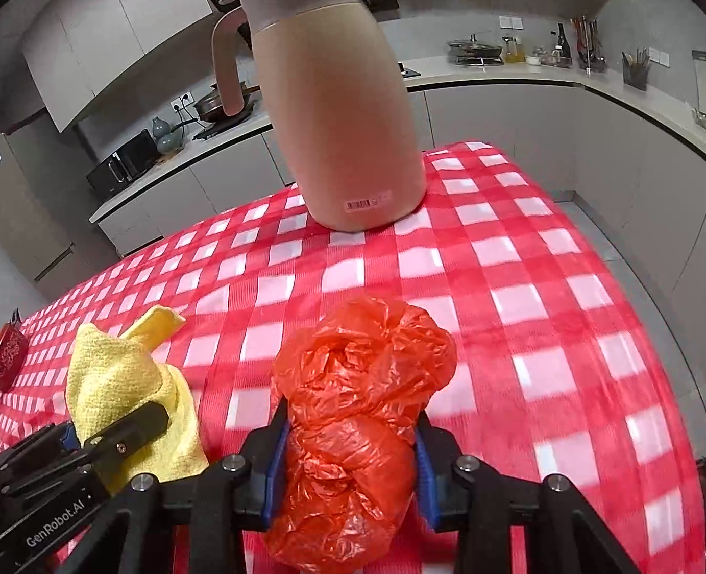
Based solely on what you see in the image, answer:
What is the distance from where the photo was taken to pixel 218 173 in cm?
145.5

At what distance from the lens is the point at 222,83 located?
0.24 meters

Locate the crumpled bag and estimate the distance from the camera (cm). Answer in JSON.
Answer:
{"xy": [359, 404], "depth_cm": 8.7}

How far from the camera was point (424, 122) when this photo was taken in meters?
1.32

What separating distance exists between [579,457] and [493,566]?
4.94 inches

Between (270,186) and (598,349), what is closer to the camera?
(598,349)

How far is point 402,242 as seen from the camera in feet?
0.88

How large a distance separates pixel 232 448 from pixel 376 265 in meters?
0.18

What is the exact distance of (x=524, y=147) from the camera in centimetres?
136.6

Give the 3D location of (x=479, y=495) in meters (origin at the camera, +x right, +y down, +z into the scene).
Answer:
(0.031, 0.049, 0.058)

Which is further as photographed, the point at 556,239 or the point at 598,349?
the point at 556,239

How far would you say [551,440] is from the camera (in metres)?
0.13

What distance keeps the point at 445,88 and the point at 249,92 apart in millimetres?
1000

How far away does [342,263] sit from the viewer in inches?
10.58

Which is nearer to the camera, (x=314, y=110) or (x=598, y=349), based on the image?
(x=598, y=349)

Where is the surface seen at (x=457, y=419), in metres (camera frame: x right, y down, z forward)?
(0.057, 0.070, 0.153)

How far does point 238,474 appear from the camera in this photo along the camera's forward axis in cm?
6.5
